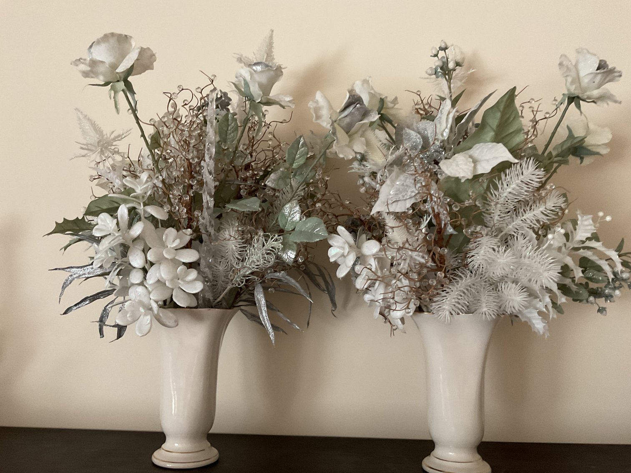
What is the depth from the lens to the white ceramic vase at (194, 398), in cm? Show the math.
Edge pixels: (197, 308), (190, 468)
Real size parallel to the image plane ≈ 21.2 cm
Size in pixels = sqrt((197 - 190)^2 + (468 - 308)^2) = 160 px
Focal length ≈ 530 px
Distance from the camera = focal length * real size / size in pixels = 530 * 21.2 / 160 = 70.2 cm
